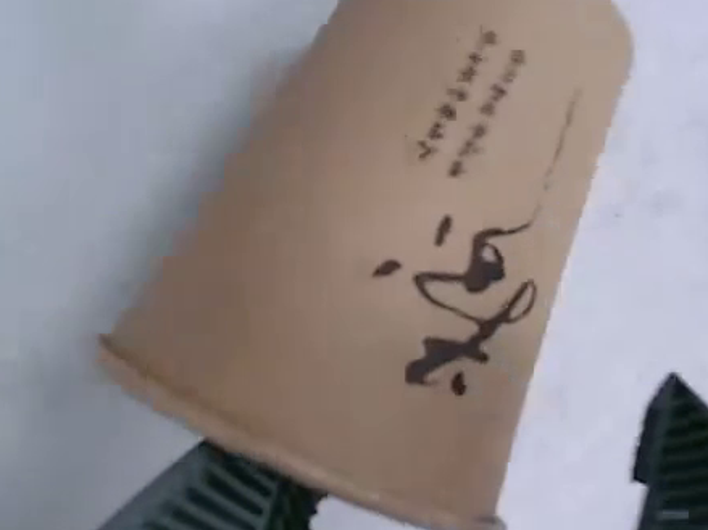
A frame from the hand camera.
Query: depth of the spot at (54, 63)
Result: Roughly 155 mm.
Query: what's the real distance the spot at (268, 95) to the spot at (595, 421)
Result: Roughly 94 mm.
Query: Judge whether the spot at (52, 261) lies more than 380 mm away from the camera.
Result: No.
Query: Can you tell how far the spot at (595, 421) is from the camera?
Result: Roughly 150 mm.
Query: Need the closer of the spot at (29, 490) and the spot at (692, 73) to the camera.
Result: The spot at (692, 73).
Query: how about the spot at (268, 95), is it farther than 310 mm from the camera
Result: No.
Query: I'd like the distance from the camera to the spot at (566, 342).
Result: Roughly 149 mm.
